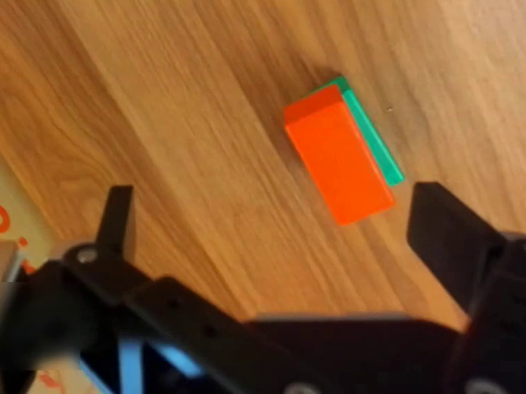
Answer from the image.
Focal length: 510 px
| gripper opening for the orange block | 3 centimeters. |
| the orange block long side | 7 centimeters. |
